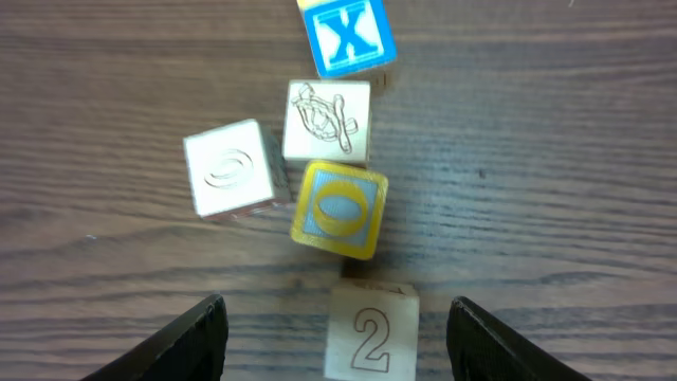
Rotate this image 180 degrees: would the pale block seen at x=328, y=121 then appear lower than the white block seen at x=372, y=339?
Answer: yes
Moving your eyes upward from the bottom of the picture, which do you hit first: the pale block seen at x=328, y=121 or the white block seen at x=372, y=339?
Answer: the white block
